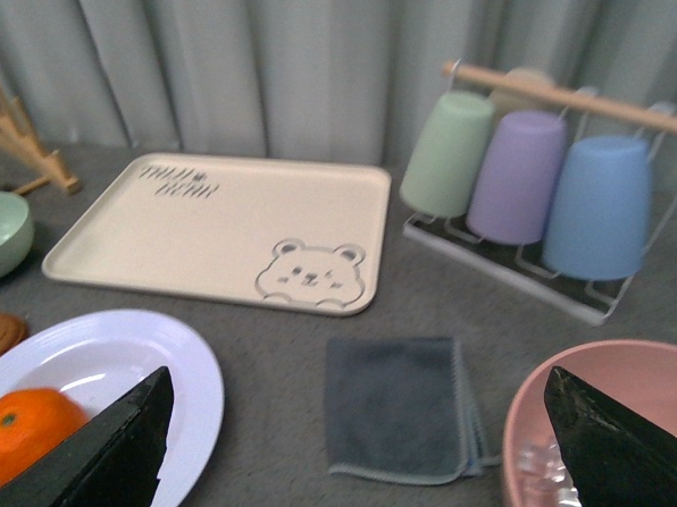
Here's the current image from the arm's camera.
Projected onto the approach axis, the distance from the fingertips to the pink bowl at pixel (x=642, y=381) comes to 15.5 cm.
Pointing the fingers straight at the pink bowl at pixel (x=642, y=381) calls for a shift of 21.6 cm to the right and 14.6 cm down.
